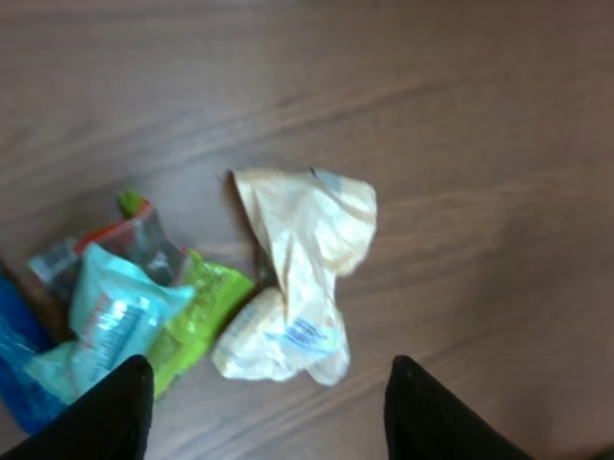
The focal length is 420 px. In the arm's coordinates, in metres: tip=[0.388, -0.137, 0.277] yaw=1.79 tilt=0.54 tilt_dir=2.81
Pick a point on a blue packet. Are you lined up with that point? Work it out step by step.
Blue packet: at (1, 332)
Spot straight below the gripper: (171, 272)
Offset right in the picture ≈ -0.118 m
Offset up in the picture ≈ -0.044 m
Picture right, in the arm's axes = (cos(yaw), sin(yaw)) = (cos(1.79), sin(1.79)) = (-0.217, 0.976)
Picture up, in the arm's axes = (-sin(yaw), cos(yaw)) = (-0.976, -0.217)
Move = offset right × picture right + offset up × picture up = -0.118 × (-0.217, 0.976) + (-0.044) × (-0.976, -0.217) = (0.069, -0.106) m
Target = tip + move = (0.388, -0.137) + (0.069, -0.106) = (0.457, -0.243) m
Distance to move = √(0.069² + (-0.106)²) = 0.126 m
Lined up (within 0.02 m)? 0.126 ≥ 0.02, so no
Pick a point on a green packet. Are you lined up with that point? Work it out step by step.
Green packet: at (189, 334)
Spot straight below the gripper: (171, 272)
Offset right in the picture ≈ 0.018 m
Offset up in the picture ≈ -0.054 m
Picture right, in the arm's axes = (cos(yaw), sin(yaw)) = (cos(1.79), sin(1.79)) = (-0.217, 0.976)
Picture up, in the arm's axes = (-sin(yaw), cos(yaw)) = (-0.976, -0.217)
Move = offset right × picture right + offset up × picture up = 0.018 × (-0.217, 0.976) + (-0.054) × (-0.976, -0.217) = (0.049, 0.029) m
Target = tip + move = (0.388, -0.137) + (0.049, 0.029) = (0.437, -0.108) m
Distance to move = √(0.049² + 0.029²) = 0.057 m
Lined up (within 0.02 m)? 0.057 ≥ 0.02, so no
